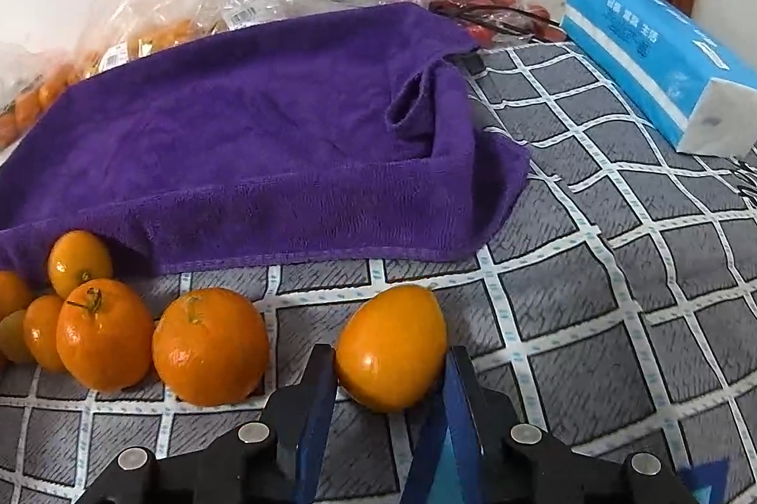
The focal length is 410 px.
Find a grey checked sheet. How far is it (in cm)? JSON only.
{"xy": [677, 332], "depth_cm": 12.0}
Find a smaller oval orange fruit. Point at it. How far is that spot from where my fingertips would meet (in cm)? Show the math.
Where the fingertips would meet: at (393, 366), depth ≈ 12.9 cm
Smaller oval orange fruit: at (392, 345), depth ≈ 10.5 cm
Ahead = object depth − fingertip depth = 10.5 − 12.9 = -2.4 cm
Right of the fingertips ≈ 0.0 cm
Down from the fingertips ≈ -1.3 cm
Straight-line distance = √(ahead² + right² + down²) = √((-2.4)² + 0.0² + (-1.3)²) = 2.7 cm
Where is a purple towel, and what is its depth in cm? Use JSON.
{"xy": [250, 149], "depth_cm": 21.2}
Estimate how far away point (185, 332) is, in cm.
11.3
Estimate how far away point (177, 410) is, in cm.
12.5
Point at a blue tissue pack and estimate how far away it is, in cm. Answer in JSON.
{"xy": [665, 64], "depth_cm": 17.1}
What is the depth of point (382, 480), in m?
0.108
